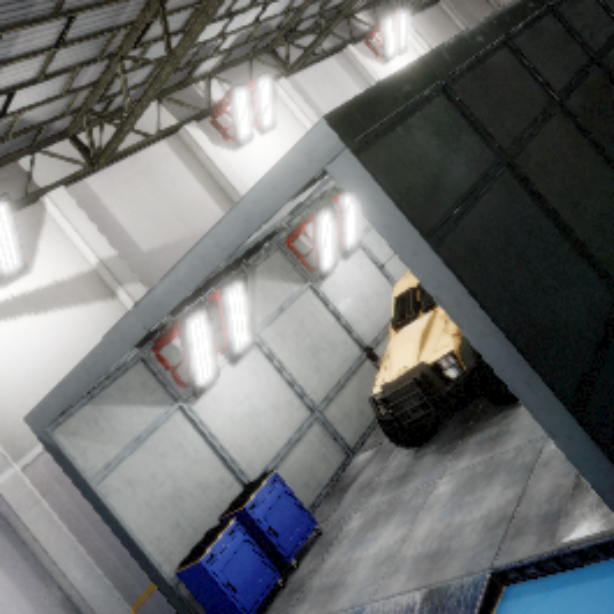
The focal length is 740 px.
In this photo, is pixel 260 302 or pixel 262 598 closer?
pixel 262 598

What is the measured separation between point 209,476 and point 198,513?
59cm

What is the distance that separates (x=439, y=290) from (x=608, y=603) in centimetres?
284

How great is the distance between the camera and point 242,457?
1345cm

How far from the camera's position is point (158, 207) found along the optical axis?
17061 millimetres

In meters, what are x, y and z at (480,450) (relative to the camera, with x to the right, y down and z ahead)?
(2.36, 1.81, 10.32)

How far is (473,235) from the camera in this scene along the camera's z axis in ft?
21.8

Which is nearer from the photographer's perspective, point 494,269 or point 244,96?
point 494,269

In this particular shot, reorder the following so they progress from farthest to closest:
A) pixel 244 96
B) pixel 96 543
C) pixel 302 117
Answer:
pixel 302 117 > pixel 244 96 > pixel 96 543

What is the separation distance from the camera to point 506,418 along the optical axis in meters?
10.5

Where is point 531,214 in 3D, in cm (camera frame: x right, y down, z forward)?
(230, -97, 733)

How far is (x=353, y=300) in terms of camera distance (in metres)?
16.3

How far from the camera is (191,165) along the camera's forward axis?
18.1 meters

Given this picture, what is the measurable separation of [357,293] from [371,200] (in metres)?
10.3

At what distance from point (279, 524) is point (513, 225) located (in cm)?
691

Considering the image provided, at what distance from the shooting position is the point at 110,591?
13.4 metres

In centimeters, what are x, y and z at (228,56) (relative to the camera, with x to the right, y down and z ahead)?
(-213, -689, 1953)

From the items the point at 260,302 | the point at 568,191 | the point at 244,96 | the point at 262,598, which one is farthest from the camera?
the point at 244,96

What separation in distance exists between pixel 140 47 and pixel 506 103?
9353 millimetres

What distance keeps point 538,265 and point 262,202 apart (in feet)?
8.84

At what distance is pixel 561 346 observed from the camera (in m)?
6.67

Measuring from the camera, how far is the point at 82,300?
15.2 metres
